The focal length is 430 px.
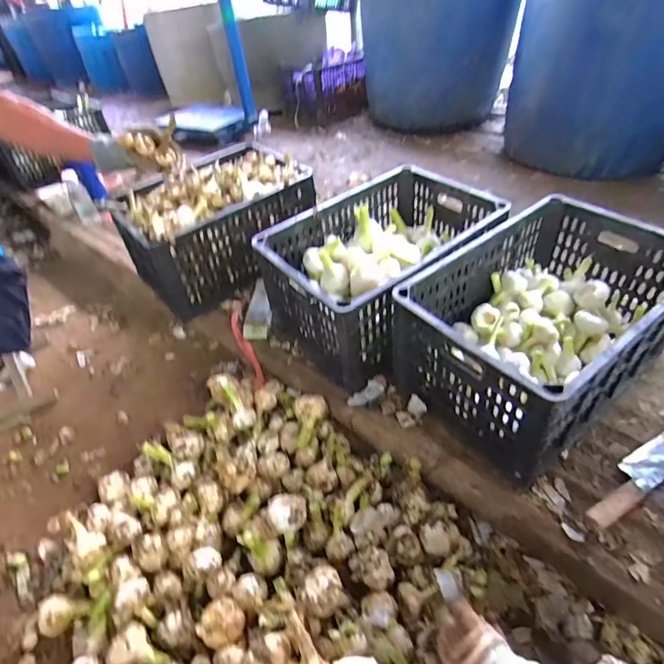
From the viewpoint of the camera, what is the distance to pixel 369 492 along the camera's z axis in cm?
76.9

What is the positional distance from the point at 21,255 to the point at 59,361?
3.158 ft

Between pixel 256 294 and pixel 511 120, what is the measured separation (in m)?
1.451

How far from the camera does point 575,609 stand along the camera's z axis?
65.0 cm

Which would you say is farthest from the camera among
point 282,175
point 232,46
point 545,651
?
point 232,46

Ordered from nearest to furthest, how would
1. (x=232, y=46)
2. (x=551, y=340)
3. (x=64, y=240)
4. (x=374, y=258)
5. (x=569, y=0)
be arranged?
(x=551, y=340)
(x=374, y=258)
(x=569, y=0)
(x=64, y=240)
(x=232, y=46)

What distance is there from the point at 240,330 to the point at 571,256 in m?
0.776

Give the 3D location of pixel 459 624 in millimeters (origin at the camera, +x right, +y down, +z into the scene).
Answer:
(153, 351, 514)

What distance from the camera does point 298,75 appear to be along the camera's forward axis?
87.90 inches

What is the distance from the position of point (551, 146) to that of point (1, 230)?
2518 mm

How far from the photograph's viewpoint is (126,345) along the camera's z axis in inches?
49.23

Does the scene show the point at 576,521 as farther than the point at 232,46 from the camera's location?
No

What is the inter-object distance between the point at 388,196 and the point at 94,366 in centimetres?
91.7

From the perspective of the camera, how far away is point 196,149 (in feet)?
7.314

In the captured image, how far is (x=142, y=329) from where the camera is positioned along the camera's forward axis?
4.274 ft

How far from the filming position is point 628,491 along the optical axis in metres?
0.657

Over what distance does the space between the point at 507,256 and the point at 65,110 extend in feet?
8.074

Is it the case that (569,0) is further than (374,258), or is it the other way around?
(569,0)

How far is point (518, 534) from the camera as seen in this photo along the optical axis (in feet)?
2.208

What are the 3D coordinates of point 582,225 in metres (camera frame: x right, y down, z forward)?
(0.524, -0.223, 0.896)

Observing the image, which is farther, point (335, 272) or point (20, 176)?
point (20, 176)

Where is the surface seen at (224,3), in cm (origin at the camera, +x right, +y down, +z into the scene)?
(-47.8, -145.7, 190.4)

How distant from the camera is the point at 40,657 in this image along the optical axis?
0.663 metres
